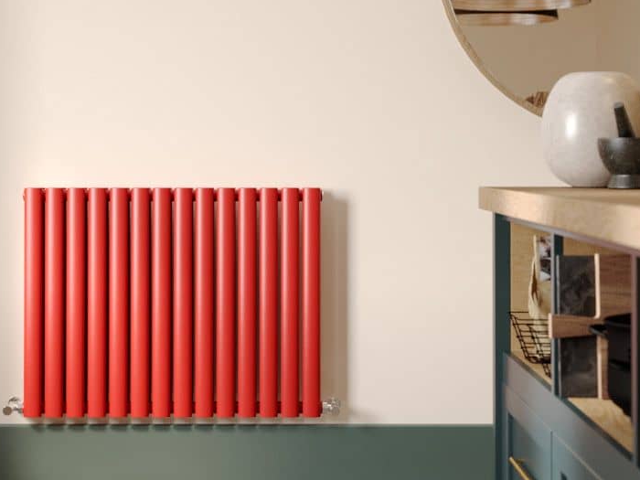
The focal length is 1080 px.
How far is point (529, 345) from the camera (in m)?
2.107
